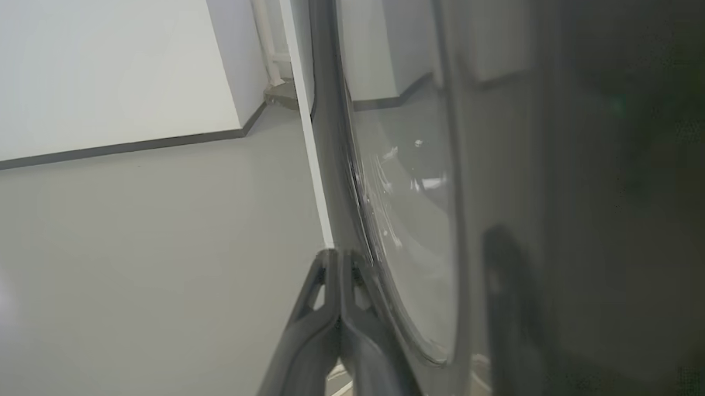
> How far back from the lens is the surface at (211, 333)? No need to be exact.
The surface at (211, 333) appears at a camera distance of 659 millimeters.
> The surface at (254, 264) further away than the surface at (84, 362)? (yes/no)
Yes
> Estimate how far from the lens the surface at (187, 52) is. No need to be exact.
The distance between the lens and the surface at (187, 52) is 1320 millimeters.
